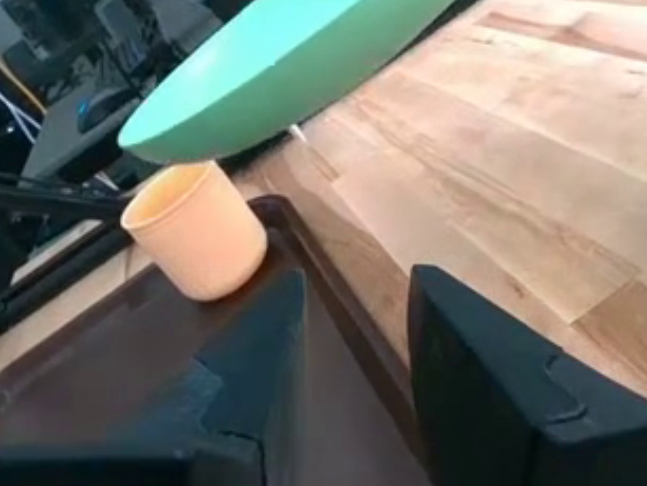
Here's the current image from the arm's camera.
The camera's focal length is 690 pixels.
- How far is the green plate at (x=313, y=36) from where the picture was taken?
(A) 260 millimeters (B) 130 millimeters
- A
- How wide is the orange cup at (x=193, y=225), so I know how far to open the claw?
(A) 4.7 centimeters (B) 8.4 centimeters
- B
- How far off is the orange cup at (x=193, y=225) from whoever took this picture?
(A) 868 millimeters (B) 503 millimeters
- B
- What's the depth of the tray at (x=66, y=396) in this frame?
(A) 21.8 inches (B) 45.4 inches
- A
